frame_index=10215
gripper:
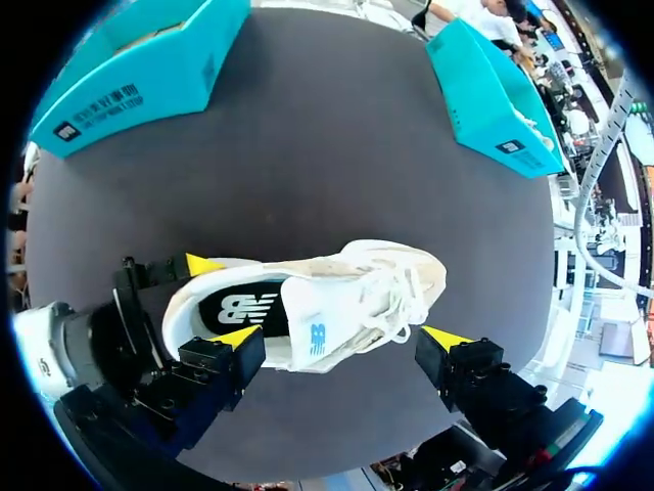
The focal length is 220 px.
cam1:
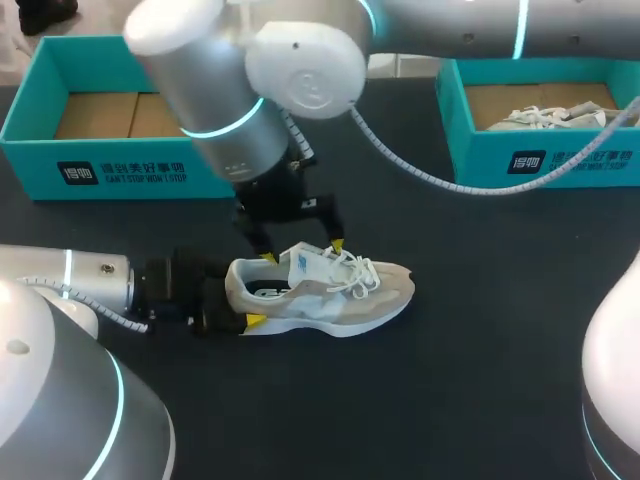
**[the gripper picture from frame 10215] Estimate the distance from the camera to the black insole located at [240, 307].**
~183 mm.

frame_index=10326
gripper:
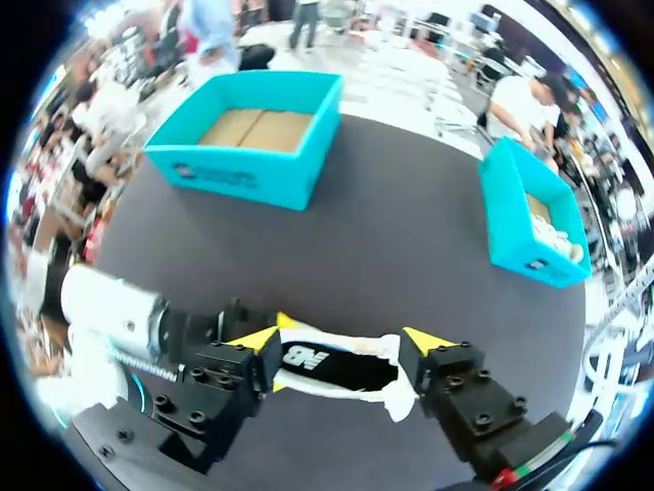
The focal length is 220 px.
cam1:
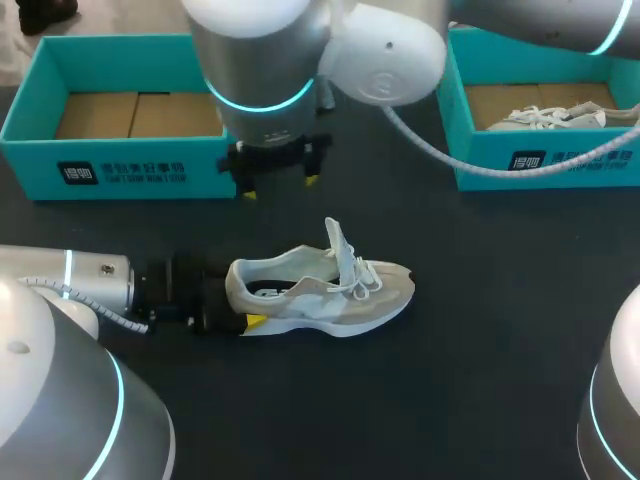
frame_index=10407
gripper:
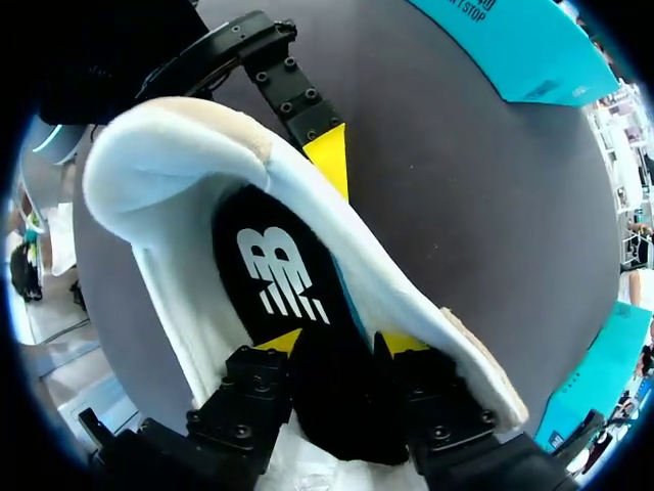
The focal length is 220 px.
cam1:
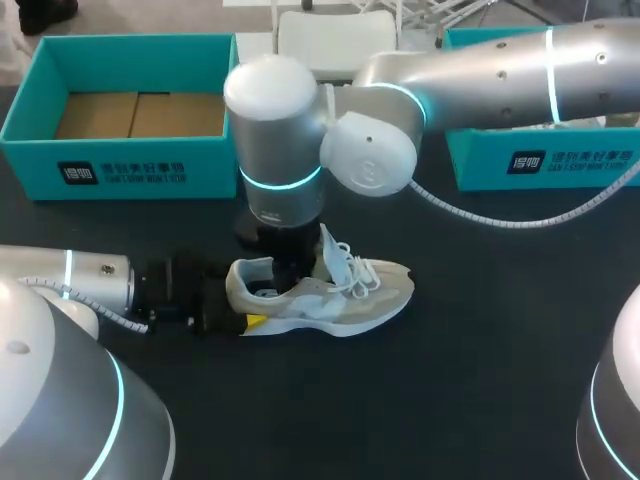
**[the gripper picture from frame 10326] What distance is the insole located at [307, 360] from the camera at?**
~277 mm.

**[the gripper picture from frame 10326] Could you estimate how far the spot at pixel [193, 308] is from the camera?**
~313 mm.

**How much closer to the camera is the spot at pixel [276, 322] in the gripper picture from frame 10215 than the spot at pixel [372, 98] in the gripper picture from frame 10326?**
1520 mm.

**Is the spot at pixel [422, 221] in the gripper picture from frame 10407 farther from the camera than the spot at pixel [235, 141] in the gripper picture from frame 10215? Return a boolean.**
False

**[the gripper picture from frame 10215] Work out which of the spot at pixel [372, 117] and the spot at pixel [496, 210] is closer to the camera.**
The spot at pixel [372, 117].

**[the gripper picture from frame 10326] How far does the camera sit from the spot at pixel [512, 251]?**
~329 mm.

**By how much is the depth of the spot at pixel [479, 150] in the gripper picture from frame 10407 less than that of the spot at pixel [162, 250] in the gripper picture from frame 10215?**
51 mm.

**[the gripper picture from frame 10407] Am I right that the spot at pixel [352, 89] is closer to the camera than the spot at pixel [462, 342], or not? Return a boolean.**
False

